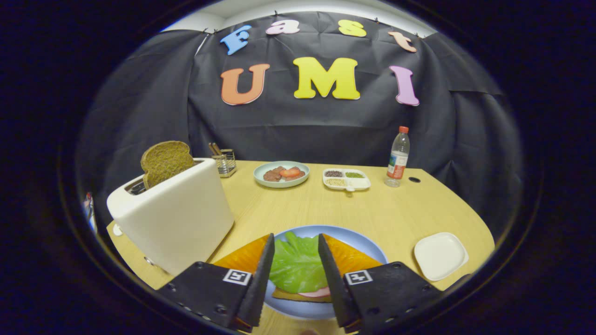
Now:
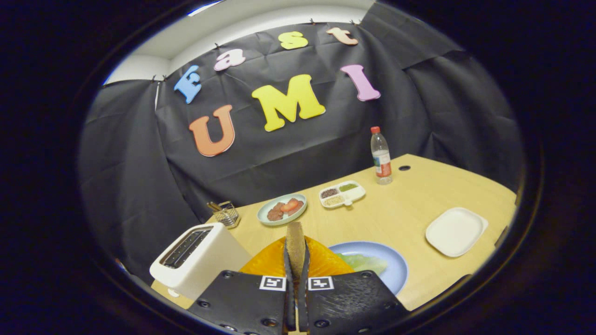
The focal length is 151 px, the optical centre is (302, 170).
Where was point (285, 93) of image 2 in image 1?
[326, 69]
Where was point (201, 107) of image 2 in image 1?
[240, 60]
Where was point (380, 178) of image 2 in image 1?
[388, 179]
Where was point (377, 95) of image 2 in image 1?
[416, 102]
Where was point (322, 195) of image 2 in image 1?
[326, 174]
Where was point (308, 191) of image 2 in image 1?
[313, 165]
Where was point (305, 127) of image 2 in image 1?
[333, 105]
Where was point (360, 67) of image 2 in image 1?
[409, 72]
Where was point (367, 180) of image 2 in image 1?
[375, 176]
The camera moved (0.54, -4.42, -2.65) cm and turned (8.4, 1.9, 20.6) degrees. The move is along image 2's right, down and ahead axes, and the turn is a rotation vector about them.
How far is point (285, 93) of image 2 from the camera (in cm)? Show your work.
Same point in image 1: (326, 69)
Lens distortion: too large to triangulate
Depth by eye ~ 73.6 cm
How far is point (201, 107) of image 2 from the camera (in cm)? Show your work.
Same point in image 1: (240, 60)
Lens distortion: too large to triangulate
Depth by eye ~ 71.9 cm
